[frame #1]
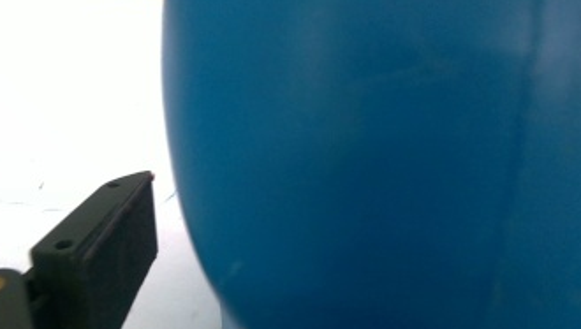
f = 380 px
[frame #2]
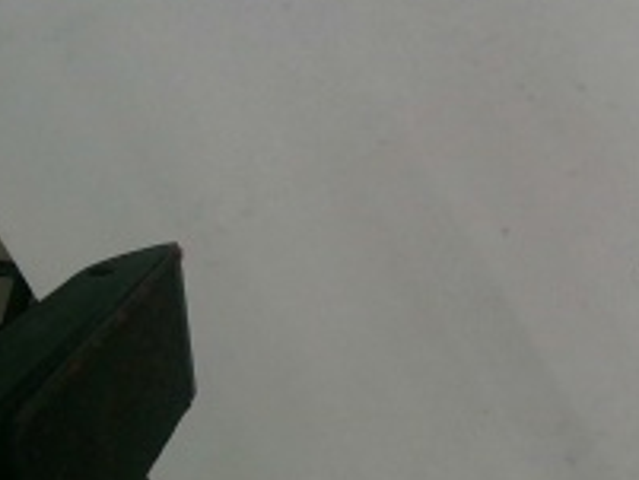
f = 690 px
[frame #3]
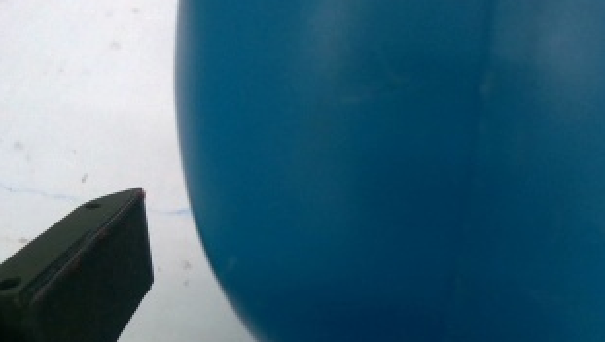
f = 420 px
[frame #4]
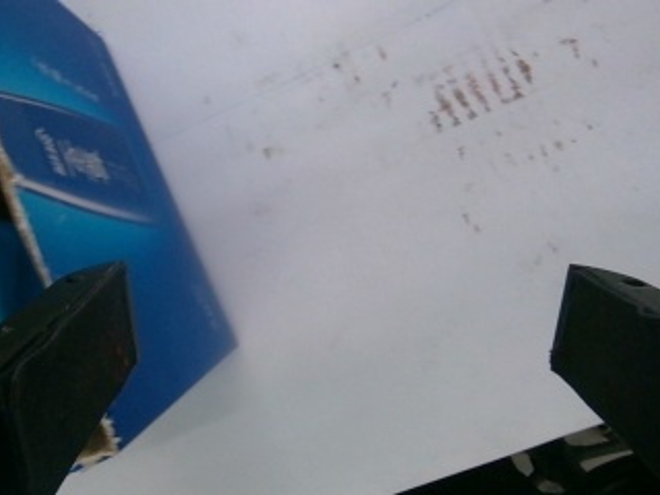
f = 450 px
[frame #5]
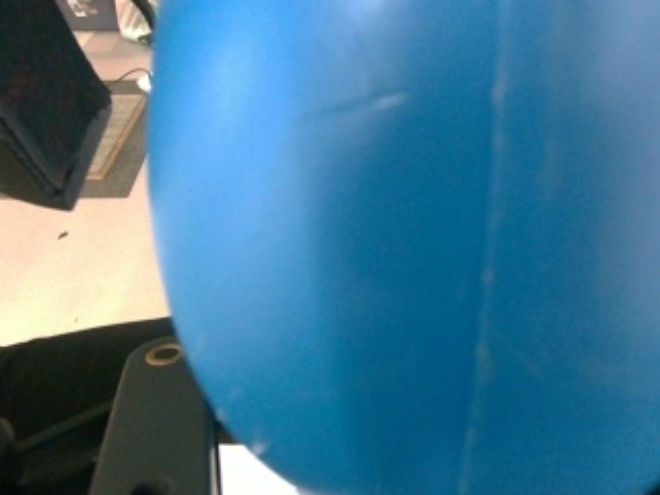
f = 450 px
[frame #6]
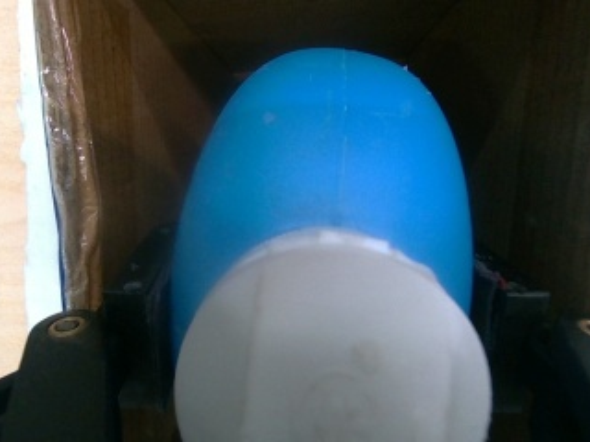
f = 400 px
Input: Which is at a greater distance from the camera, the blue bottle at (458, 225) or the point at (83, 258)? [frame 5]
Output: the point at (83, 258)
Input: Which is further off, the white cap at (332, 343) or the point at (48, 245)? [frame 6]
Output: the point at (48, 245)
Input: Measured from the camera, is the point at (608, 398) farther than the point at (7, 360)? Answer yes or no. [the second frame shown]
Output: yes
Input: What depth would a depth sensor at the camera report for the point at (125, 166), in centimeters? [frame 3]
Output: roughly 22.4 cm
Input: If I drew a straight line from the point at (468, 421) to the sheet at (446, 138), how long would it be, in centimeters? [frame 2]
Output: roughly 11.1 cm
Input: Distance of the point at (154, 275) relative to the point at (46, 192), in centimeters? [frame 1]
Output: roughly 7.9 cm
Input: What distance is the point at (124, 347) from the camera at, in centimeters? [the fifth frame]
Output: roughly 45.3 cm
